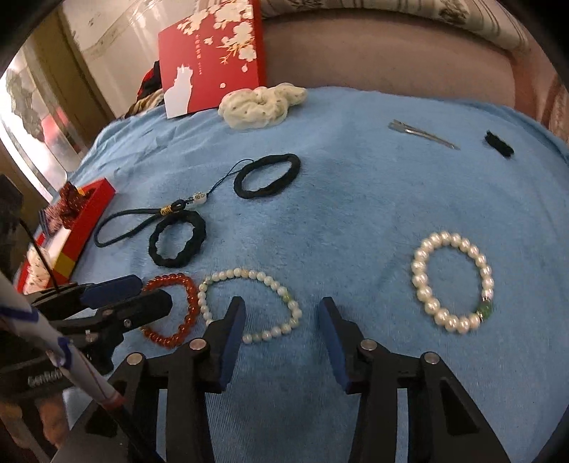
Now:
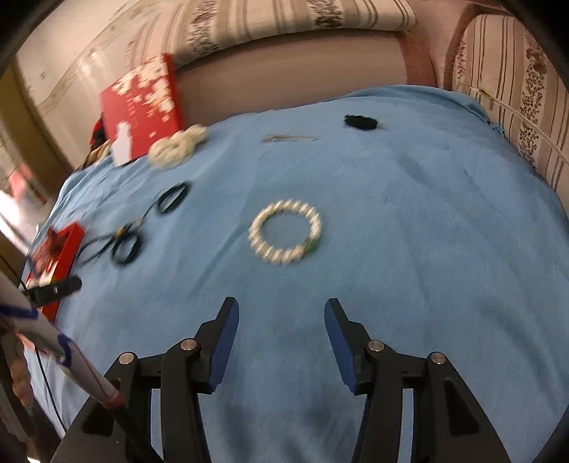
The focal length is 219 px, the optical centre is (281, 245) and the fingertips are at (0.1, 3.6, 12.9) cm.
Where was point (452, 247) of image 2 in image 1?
out of view
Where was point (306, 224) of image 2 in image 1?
[477, 276]
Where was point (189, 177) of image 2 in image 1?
[288, 149]
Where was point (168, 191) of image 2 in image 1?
[256, 162]
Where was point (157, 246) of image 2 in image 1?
[241, 248]
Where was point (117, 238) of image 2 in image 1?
[163, 216]
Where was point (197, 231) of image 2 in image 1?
[320, 242]
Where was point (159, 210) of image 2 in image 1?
[240, 189]
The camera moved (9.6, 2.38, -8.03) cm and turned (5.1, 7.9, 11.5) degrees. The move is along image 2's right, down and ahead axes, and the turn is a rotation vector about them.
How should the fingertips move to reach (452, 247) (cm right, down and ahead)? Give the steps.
Same point in image 1: out of view, so can't triangulate
Depth ≈ 14.2 cm
Right of the camera ≈ 14.4 cm
Down from the camera ≈ 0.2 cm
Offset = (right, down, depth) − fingertips = (14.4, 0.2, 14.2) − (0.1, 3.6, 12.9) = (14.3, -3.4, 1.3) cm
Would closing now pinch that exact spot? no
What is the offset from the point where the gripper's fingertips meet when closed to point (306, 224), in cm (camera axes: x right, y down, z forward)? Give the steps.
Same point in image 1: (477, 276)
Lens distortion: too large to triangulate
Depth ≈ 19.9 cm
Right of the camera = (x − centre x) × depth / focal length = (306 − 281) × 19.9 / 219 = 2.3 cm
Down from the camera = (y − centre y) × depth / focal length = (224 − 245) × 19.9 / 219 = -1.9 cm
Offset = (right, down, depth) − fingertips = (2.3, -1.9, 19.9) − (0.1, 3.6, 12.9) = (2.2, -5.5, 7.0) cm
Would closing now pinch that exact spot? no
